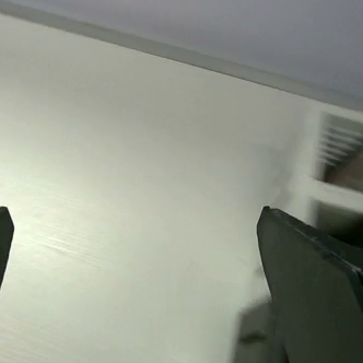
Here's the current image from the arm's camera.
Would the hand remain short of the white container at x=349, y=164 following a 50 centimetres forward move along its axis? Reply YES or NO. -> NO
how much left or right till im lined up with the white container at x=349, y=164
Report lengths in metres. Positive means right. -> +0.222
